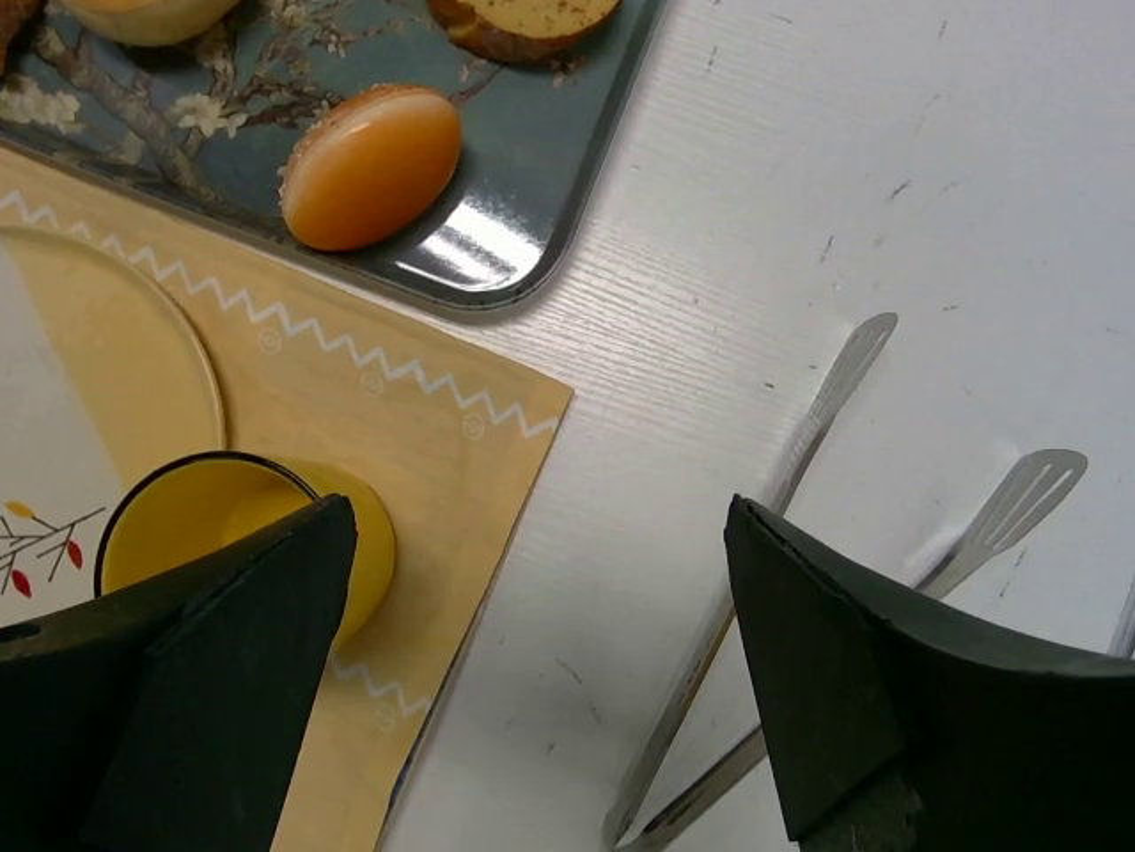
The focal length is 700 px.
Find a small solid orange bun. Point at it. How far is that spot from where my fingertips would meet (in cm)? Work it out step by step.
Where the fingertips would meet: pixel (538, 514), depth ~ 14.9 cm
Small solid orange bun: pixel (367, 169), depth ~ 27.5 cm
Forward = object depth - fingertip depth = 27.5 - 14.9 = 12.6 cm
Right of the fingertips ~ -7.3 cm
Down from the fingertips ~ -12.3 cm
Distance = sqrt(forward**2 + right**2 + down**2) = sqrt(12.6**2 + (-7.3)**2 + (-12.3)**2) = 19.1 cm
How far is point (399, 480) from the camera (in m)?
0.318
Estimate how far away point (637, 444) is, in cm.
32.1
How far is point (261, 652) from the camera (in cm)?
10.5
